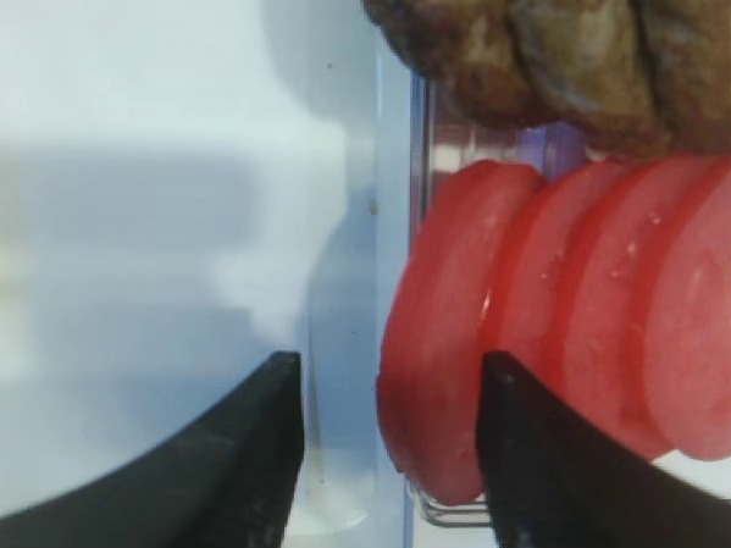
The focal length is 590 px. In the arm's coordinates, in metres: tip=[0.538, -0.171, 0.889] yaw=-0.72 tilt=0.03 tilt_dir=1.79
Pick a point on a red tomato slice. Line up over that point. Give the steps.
Red tomato slice: pixel (430, 369)
Where the gripper would land: (391, 396)
Gap right in the image: about 0.007 m
Gap up in the image: about 0.010 m
Image right, in the arm's axes = (cos(yaw), sin(yaw)) = (cos(-0.72), sin(-0.72)) = (0.752, -0.659)
Image up, in the arm's axes = (-sin(yaw), cos(yaw)) = (0.659, 0.752)
Move = gap right * image right + gap up * image up = 0.007 * (0.752, -0.659) + 0.010 * (0.659, 0.752) = (0.012, 0.003) m
Goal = tip + move = (0.538, -0.171) + (0.012, 0.003) = (0.550, -0.168) m
Length of the move = sqrt(0.012^2 + 0.003^2) = 0.012 m
Lined up to begin with (within 0.02 m)? 0.012 < 0.02, so yes
